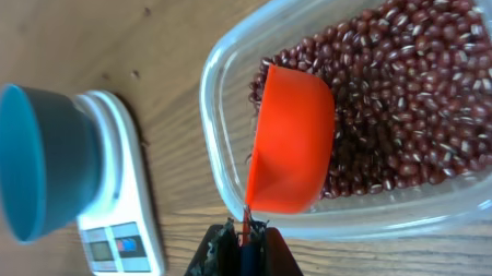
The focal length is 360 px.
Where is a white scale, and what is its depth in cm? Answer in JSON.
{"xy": [120, 237], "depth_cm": 39.4}
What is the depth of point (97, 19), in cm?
45.8
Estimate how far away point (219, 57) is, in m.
0.205
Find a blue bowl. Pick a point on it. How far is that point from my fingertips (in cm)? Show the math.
Where the fingertips would meet: pixel (254, 245), depth ≈ 9.5 cm
Blue bowl: pixel (45, 138), depth ≈ 32.0 cm
Ahead = object depth - fingertip depth = 32.0 - 9.5 = 22.5 cm
Right of the fingertips ≈ -19.0 cm
Down from the fingertips ≈ -1.4 cm
Straight-line distance = √(ahead² + right² + down²) = √(22.5² + (-19.0)² + (-1.4)²) = 29.5 cm
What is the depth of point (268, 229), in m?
0.088
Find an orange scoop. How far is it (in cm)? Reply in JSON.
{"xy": [293, 142], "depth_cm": 12.9}
